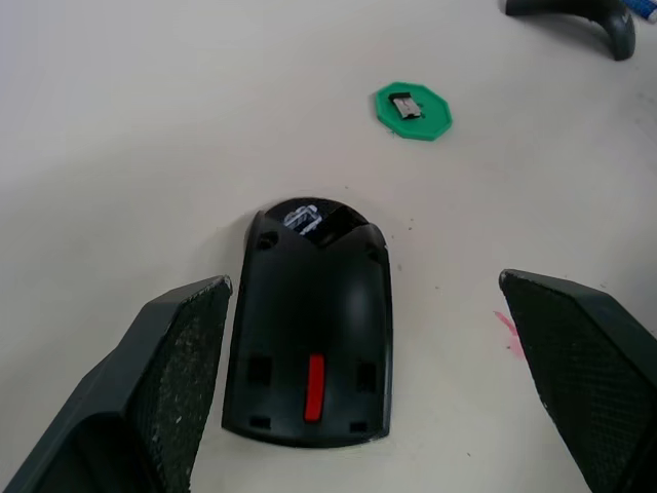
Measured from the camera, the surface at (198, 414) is 8 centimeters away.
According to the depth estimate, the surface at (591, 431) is 7 centimeters from the camera.
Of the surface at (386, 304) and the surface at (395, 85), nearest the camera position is the surface at (386, 304).
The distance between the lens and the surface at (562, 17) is 33 centimeters.
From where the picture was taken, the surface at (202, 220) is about 18 centimeters away.
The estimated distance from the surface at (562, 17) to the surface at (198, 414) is 40 centimeters.
